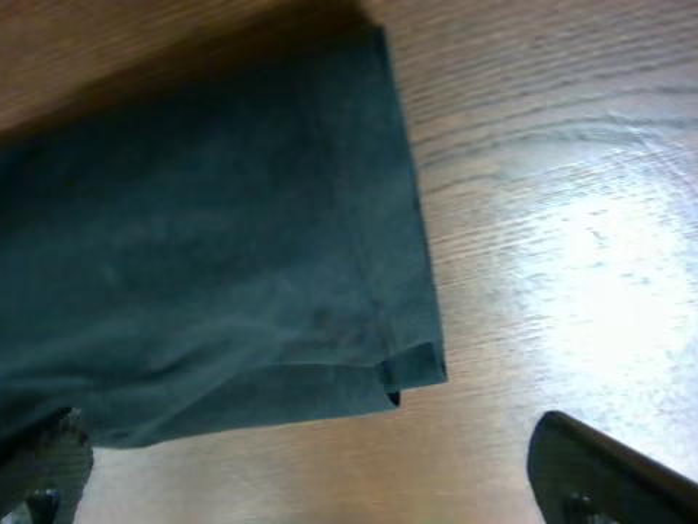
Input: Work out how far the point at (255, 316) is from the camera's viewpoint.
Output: about 19 cm
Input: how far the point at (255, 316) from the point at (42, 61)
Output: about 12 cm
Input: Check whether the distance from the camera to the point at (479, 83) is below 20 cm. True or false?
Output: true
